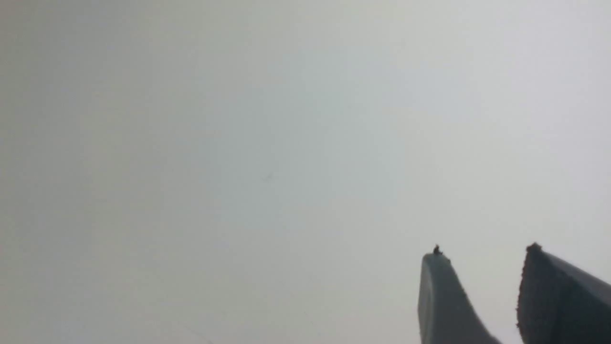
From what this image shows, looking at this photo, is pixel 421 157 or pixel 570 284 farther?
pixel 421 157

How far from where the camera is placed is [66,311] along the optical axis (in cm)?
48.5

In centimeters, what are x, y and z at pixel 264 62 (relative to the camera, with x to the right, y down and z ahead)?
(-4.5, -12.6, 47.1)

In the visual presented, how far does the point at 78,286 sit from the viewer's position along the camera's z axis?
48.4cm

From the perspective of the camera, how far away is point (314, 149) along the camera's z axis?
0.47 metres

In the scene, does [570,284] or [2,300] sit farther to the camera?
[2,300]

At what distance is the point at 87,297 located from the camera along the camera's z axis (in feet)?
1.59

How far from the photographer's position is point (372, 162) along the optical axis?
1.554ft

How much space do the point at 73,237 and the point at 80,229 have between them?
12mm

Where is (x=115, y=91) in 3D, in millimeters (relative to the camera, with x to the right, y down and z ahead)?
(-207, -95, 472)

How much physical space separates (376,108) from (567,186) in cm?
22.3

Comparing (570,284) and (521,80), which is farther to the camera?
(521,80)

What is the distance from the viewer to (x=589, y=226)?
47.3 cm

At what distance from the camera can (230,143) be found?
0.47m

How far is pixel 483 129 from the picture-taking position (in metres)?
0.47

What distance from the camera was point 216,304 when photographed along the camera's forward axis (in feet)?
1.58

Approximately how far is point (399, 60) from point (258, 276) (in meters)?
0.28

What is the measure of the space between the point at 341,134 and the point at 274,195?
0.325ft

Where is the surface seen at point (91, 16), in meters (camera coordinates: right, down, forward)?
(-0.231, -0.175, 0.467)

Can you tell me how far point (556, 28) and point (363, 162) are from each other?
0.25 m

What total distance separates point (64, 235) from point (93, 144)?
10.7cm
